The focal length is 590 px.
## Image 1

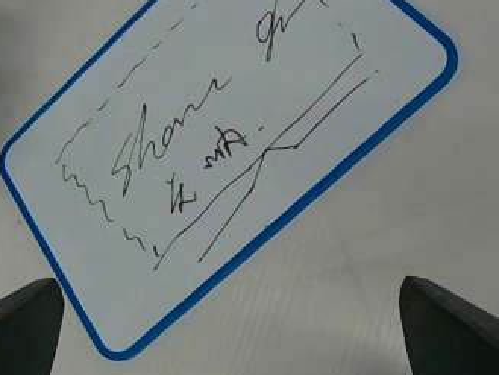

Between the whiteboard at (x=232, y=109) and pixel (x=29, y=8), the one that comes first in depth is the whiteboard at (x=232, y=109).
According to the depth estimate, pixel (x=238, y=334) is 35.7 centimetres from the camera.
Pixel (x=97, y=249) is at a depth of 41.2 centimetres.
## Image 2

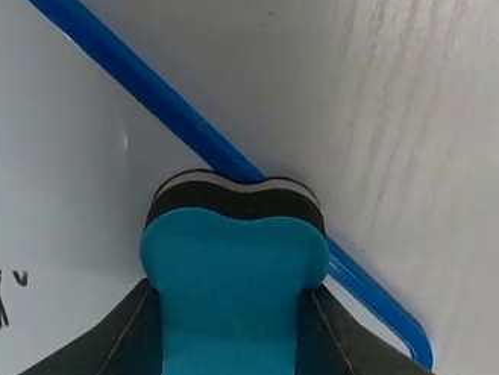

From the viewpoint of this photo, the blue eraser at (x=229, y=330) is 14.0 centimetres away.
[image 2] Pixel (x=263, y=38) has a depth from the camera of 12.4 centimetres.
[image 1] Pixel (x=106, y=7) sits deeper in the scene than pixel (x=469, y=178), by 14.2 centimetres.
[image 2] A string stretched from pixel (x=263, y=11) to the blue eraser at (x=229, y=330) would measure 7.2 centimetres.
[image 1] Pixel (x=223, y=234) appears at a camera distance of 37.8 centimetres.
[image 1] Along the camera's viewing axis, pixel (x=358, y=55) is 37.9 centimetres out.
